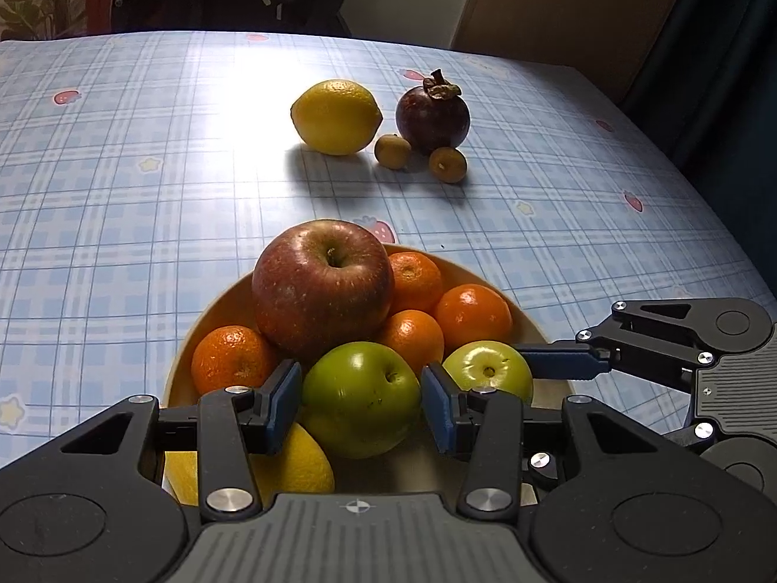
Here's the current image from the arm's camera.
The span of the lemon located at (336, 115) from edge to edge is 5.7cm.
Comparing the red apple located at (324, 280) and the lemon located at (336, 115), the more distant object is the lemon.
